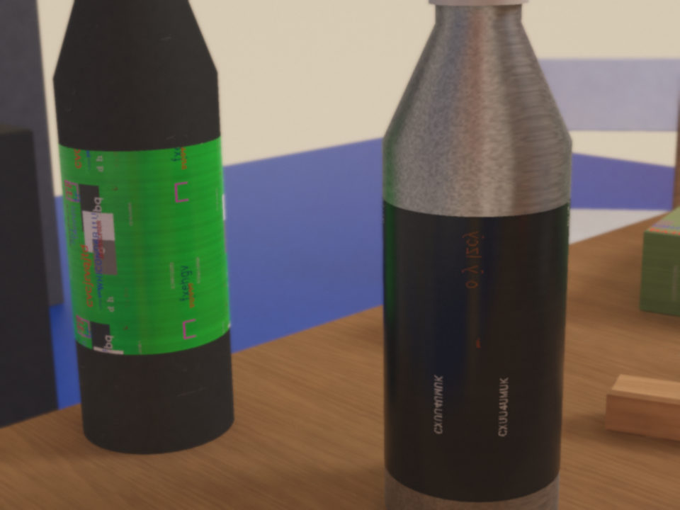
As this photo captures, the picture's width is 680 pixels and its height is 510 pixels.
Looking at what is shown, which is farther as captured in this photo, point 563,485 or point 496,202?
point 563,485

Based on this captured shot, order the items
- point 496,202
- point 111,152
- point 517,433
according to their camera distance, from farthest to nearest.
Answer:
1. point 111,152
2. point 517,433
3. point 496,202

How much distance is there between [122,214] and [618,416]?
20.1cm

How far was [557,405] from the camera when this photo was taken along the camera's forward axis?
348 millimetres

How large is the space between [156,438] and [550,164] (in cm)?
18.5

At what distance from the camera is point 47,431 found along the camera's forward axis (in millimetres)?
434

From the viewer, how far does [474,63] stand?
12.49 inches

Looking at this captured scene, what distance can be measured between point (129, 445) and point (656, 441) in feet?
0.652

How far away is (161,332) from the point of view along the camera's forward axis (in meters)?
0.401

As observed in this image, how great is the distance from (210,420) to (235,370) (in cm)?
7.5

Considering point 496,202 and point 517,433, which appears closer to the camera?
point 496,202

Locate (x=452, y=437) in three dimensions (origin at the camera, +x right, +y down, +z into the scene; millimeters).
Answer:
(35, 56, 337)

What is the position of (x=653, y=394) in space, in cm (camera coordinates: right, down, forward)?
(11.8, 5.3, 41.5)

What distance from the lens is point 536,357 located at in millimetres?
334

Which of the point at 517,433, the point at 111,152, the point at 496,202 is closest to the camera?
the point at 496,202

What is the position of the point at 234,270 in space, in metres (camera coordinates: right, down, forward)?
(-0.386, 0.056, 4.009)

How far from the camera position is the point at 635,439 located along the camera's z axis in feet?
1.370

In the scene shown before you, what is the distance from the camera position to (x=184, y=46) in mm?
386

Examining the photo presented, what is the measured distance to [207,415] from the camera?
1.375 feet

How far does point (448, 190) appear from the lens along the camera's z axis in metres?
0.318

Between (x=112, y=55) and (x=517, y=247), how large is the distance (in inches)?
6.13

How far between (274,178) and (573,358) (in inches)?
201.99
